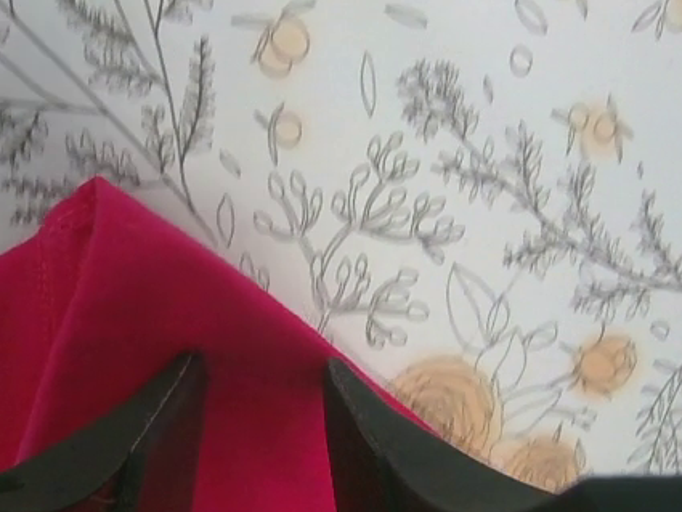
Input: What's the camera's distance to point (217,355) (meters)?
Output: 0.142 meters
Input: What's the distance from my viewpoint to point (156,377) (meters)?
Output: 0.122 meters
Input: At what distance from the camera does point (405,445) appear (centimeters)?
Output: 9.0 centimeters
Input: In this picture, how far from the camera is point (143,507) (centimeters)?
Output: 8.2 centimeters
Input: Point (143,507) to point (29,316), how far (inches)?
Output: 2.5 inches
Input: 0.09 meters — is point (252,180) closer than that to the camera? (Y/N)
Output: N
